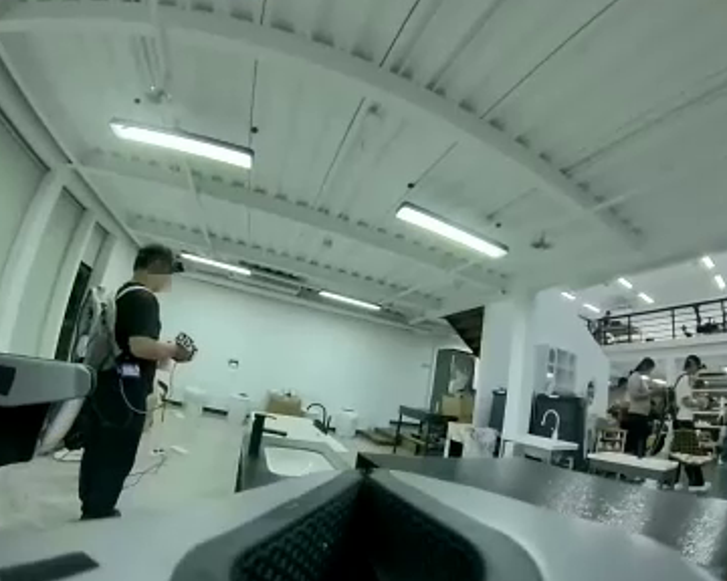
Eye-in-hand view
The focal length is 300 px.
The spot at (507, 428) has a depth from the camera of 3.4 m.
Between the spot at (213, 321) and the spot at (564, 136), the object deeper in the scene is the spot at (213, 321).
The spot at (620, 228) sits 2.3 m from the camera.
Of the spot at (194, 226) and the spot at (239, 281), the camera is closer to the spot at (194, 226).
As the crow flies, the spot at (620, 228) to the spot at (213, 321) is 5.8 m.
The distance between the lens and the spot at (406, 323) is 5.4 m.
